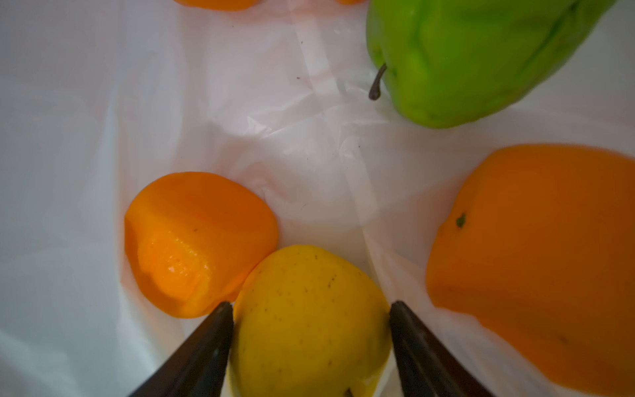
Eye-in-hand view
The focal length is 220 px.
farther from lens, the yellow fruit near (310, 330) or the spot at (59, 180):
The spot at (59, 180)
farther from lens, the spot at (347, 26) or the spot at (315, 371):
The spot at (347, 26)
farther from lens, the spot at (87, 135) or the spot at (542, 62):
The spot at (87, 135)
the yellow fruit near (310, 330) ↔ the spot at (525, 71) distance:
3.8 inches
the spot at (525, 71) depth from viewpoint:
2.5 inches
